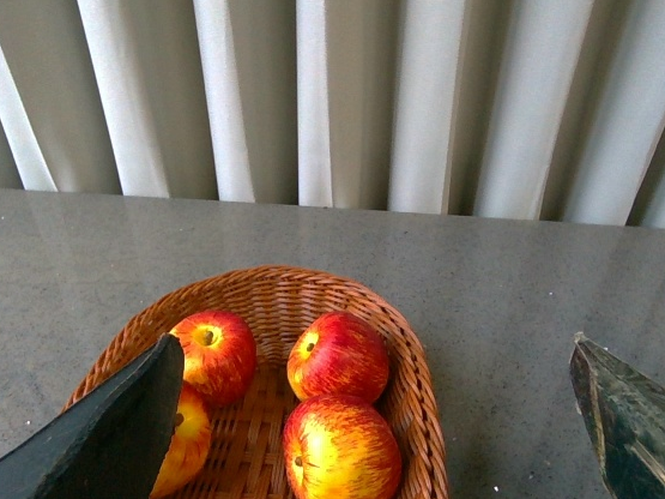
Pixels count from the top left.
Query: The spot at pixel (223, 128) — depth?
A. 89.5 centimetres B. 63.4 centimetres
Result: B
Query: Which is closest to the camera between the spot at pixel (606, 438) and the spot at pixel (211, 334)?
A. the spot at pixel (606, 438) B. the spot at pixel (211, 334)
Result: A
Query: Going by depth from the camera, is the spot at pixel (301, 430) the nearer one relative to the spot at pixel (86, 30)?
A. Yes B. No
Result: A
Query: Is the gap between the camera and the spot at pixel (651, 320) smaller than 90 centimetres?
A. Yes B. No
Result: A
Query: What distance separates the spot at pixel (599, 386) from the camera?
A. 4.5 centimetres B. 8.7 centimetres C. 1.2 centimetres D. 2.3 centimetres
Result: B
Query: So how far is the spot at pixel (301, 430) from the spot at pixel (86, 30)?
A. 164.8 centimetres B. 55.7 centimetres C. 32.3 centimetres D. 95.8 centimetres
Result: B
